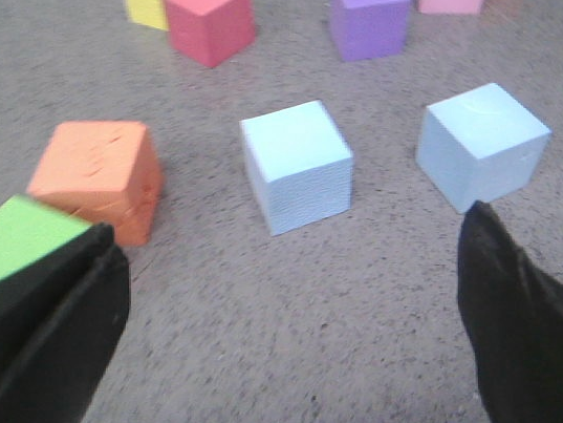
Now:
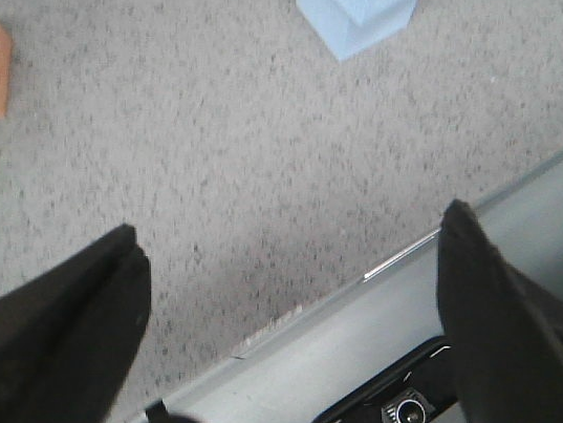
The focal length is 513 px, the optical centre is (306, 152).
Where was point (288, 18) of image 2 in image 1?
[408, 173]
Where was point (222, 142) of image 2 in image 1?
[344, 284]
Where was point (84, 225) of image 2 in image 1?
[204, 357]
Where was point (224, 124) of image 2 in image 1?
[346, 267]
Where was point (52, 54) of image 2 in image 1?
[194, 193]
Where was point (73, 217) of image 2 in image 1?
[195, 348]
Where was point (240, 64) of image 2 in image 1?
[362, 211]
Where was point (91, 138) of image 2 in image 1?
[220, 270]
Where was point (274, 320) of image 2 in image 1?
out of view
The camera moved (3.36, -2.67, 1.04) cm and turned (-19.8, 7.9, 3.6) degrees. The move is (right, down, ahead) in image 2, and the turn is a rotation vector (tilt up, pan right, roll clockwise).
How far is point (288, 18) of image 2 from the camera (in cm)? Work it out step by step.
In image 1: (408, 173)
Lens distortion: small
Corrected for the turn = (408, 173) rotated by (19.8, -7.9, -3.6) degrees = (334, -13)
Disparity in x = 334 - 288 = 46 px
Pixels from centre = 334 - 306 = 28 px
Depth = (focal length * move right - pixels from centre * move ahead) / disparity = (513 * 3.36 - 28 * 1.04) / 46 = (1723.68 - 29.12) / 46 = 1694.56 / 46 = 36.8 cm
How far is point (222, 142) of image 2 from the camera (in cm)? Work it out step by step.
In image 1: (344, 284)
Lens distortion: small
Corrected for the turn = (344, 284) rotated by (19.8, -7.9, -3.6) degrees = (275, 103)
Disparity in x = 275 - 222 = 53 px
Pixels from centre = 275 - 306 = -31 px
Depth = (focal length * move right - pixels from centre * move ahead) / disparity = (513 * 3.36 - (-31) * 1.04) / 53 = (1723.68 - (-32.24)) / 53 = 1755.92 / 53 = 33.1 cm
